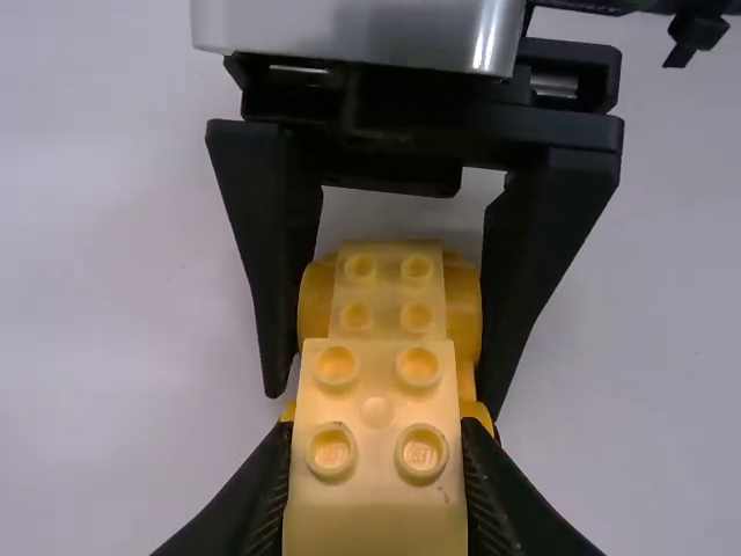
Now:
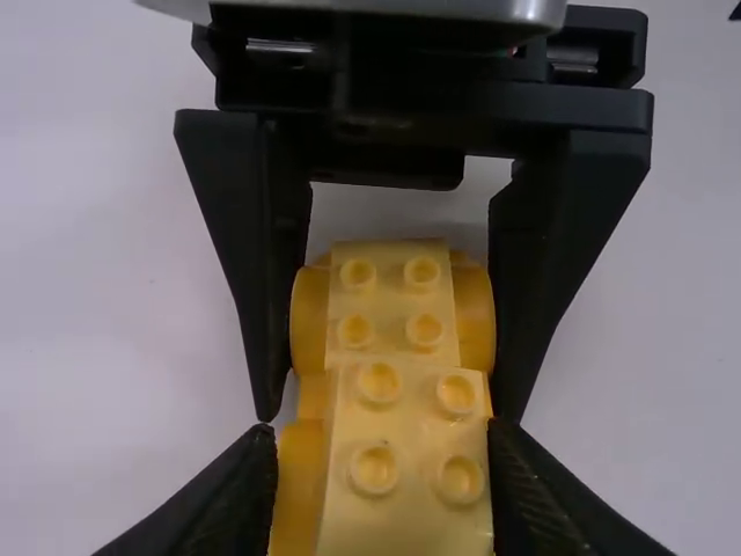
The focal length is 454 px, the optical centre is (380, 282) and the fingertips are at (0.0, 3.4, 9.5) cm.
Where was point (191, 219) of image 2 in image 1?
[212, 216]
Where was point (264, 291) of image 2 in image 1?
[276, 282]
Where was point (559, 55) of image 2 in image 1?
[543, 81]
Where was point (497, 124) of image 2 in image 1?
[487, 140]
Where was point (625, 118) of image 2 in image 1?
[598, 140]
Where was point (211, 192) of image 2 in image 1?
[235, 193]
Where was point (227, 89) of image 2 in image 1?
[251, 102]
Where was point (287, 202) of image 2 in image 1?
[299, 203]
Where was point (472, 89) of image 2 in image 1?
[472, 108]
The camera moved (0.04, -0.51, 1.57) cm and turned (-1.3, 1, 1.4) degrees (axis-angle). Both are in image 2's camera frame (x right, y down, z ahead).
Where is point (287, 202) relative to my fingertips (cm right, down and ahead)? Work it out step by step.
In image 1: (299, 203)
Lens distortion: small
Corrected for the turn = (299, 203) rotated by (1.3, -1, -1.4) degrees = (288, 194)
Disparity in y = 194 - 202 = -8 px, too small to triangulate
Depth ~ 11.2 cm
Right of the camera = (x - centre x) * depth / focal length = (287 - 380) * 11.2 / 454 = -2.3 cm
Down from the camera = (y - centre y) * depth / focal length = (202 - 282) * 11.2 / 454 = -2.0 cm
Offset = (right, down, depth) - fingertips = (-2.3, -2.0, 11.2) - (0.0, 3.4, 9.5) = (-2.3, -5.4, 1.7) cm
Is that point where the fingertips would close? no
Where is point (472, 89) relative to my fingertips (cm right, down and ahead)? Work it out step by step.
In image 1: (472, 108)
Lens distortion: small
Corrected for the turn = (472, 108) rotated by (1.3, -1, -1.4) degrees = (460, 95)
Disparity in x = 460 - 472 = -12 px
Pixels from centre = 460 - 380 = 80 px
Depth = (focal length * move right - pixels from centre * move ahead) / disparity = (454 * 0.04 - 80 * 1.57) / (-12) = (18.16 - 125.6) / (-12) = -107.44 / (-12) = 9.0 cm
Right of the camera = (x - centre x) * depth / focal length = (472 - 380) * 9.0 / 454 = 1.8 cm
Down from the camera = (y - centre y) * depth / focal length = (89 - 282) * 9.0 / 454 = -3.8 cm
Offset = (right, down, depth) - fingertips = (1.8, -3.8, 9.0) - (0.0, 3.4, 9.5) = (1.8, -7.2, -0.5) cm
Is that point where the fingertips would close? no
